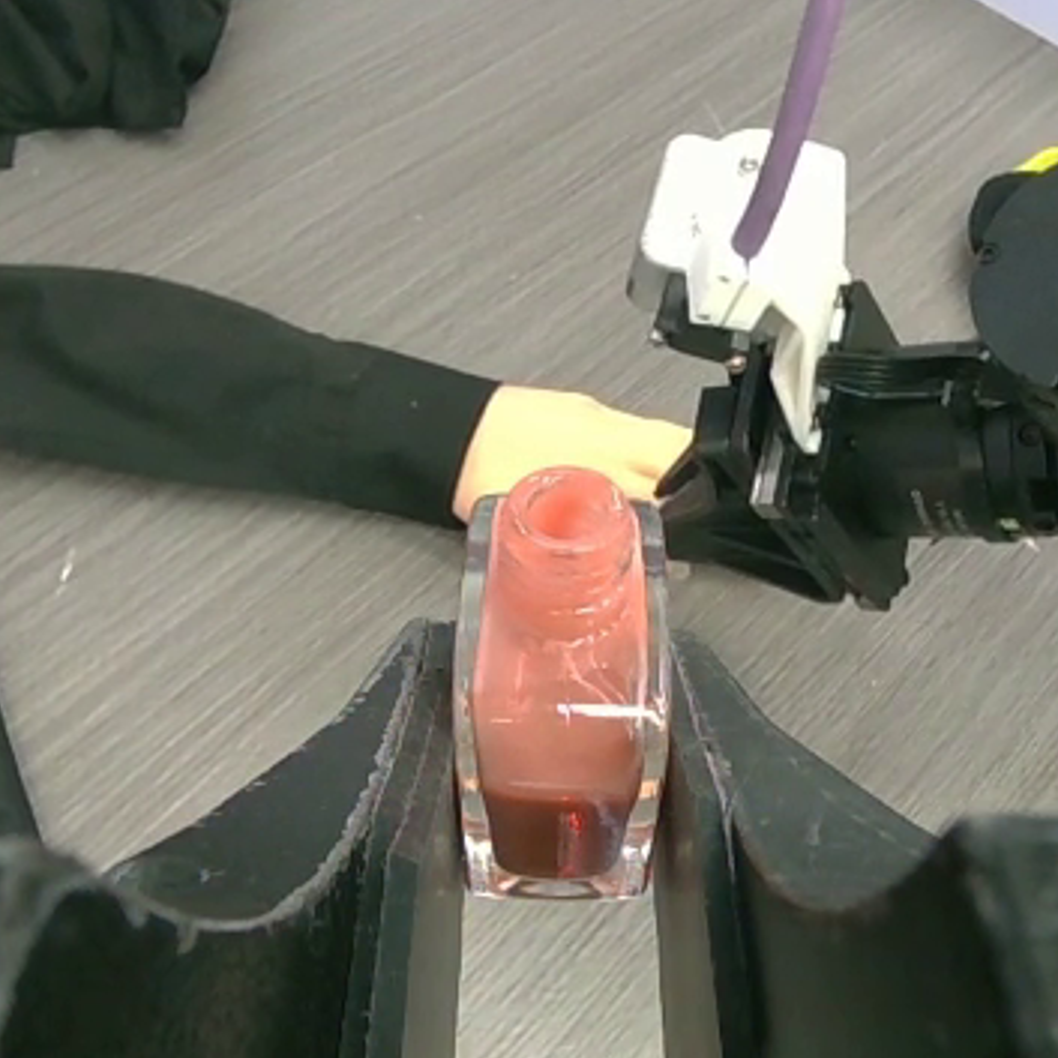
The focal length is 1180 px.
the bottle length (centimetres) = 4.3
the bottle z-depth (centimetres) = 10.6
the bottle width (real) (centimetres) = 1.9
